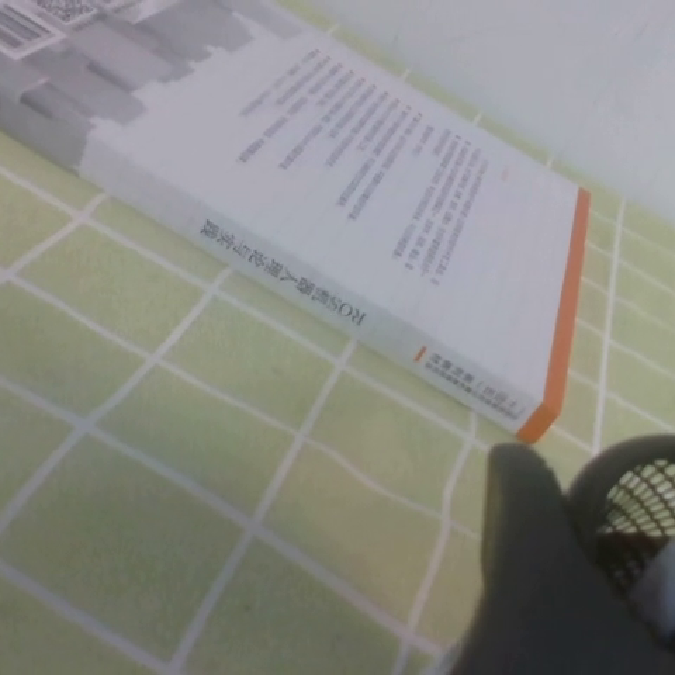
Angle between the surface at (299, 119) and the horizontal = 1°
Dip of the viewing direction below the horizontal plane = 36°
